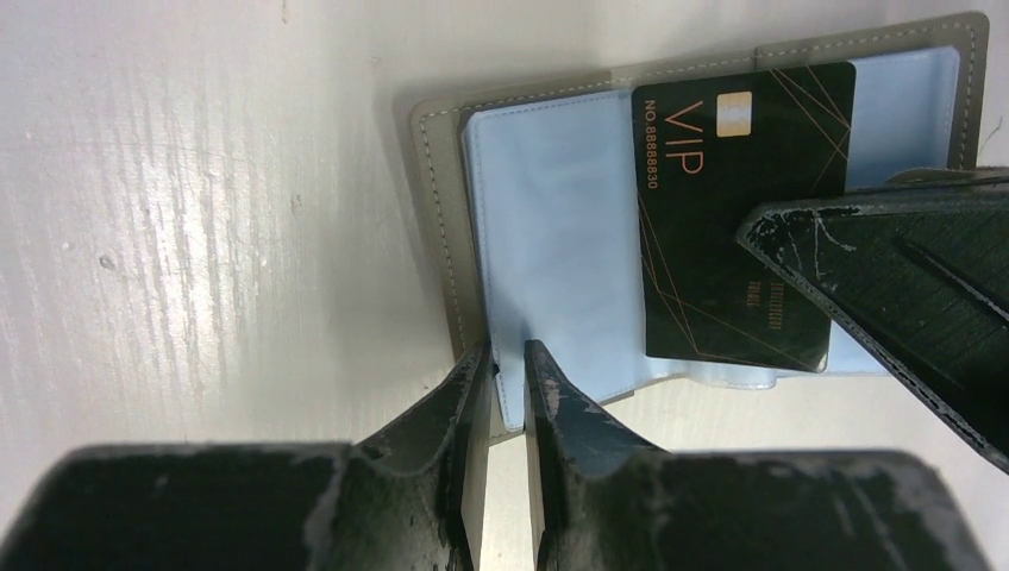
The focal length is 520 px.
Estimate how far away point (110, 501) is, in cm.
3.1
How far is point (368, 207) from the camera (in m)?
0.131
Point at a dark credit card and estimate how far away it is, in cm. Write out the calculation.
Position in the image: (740, 136)
Opposite edges: (718, 361), (745, 73)
Span in pixels = √((745 - 718)² + (361 - 73)²) = 289 px
Actual span ≈ 8.4 cm
Depth = focal length · actual span / span in pixels = 520 · 8.4 / 289 = 15.1 cm
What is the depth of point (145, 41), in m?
0.106
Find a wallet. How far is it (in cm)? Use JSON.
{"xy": [524, 148], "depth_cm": 13.7}
